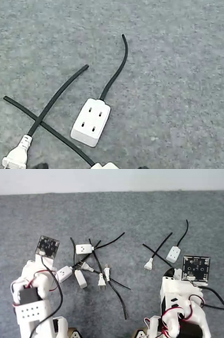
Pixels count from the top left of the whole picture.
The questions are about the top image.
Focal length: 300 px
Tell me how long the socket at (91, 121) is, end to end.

52 mm.

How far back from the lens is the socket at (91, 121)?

309 mm.

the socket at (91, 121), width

30 mm.

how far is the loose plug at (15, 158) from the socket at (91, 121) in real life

85 mm.

